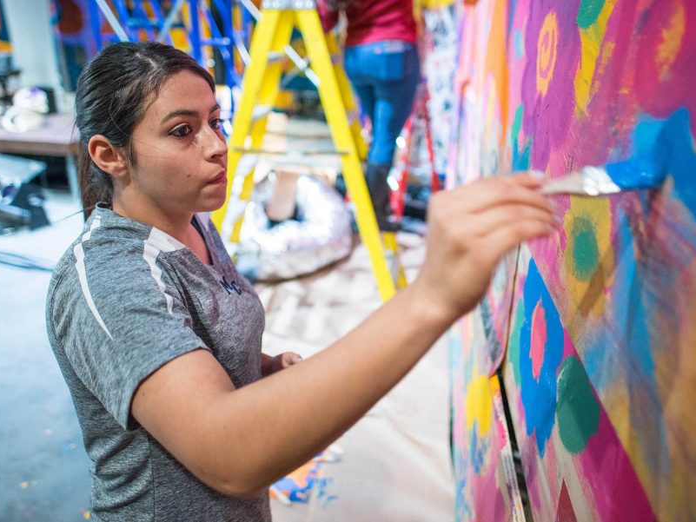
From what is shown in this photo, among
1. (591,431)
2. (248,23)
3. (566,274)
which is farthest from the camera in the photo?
(248,23)

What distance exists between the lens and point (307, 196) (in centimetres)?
303

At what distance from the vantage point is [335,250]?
2810 millimetres

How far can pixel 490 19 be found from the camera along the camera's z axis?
5.59ft

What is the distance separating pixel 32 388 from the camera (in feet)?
6.26

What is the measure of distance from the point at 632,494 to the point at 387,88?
6.79 ft

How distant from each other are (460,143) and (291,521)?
193 centimetres

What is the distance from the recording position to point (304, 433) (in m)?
0.45

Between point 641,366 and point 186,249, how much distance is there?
0.61 m

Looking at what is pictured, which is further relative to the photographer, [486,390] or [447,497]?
[447,497]

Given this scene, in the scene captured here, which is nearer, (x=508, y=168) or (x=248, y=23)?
(x=508, y=168)

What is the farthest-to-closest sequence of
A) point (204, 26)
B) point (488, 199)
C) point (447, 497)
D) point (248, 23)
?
point (204, 26) → point (248, 23) → point (447, 497) → point (488, 199)

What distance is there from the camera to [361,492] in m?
1.55

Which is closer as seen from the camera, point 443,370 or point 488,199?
point 488,199

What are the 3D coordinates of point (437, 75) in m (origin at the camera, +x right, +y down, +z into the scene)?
(0.63, -1.31, 3.73)

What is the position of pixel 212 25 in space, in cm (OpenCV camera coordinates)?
(-123, -213, 474)

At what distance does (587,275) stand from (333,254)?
7.38ft

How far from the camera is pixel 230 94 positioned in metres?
4.30

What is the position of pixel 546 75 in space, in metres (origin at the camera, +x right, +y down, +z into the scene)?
(0.32, -0.30, 0.85)

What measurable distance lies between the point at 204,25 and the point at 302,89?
6.00 feet

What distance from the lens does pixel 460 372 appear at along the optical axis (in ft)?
5.44

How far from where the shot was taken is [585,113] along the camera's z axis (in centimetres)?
61

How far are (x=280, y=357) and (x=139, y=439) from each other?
40cm
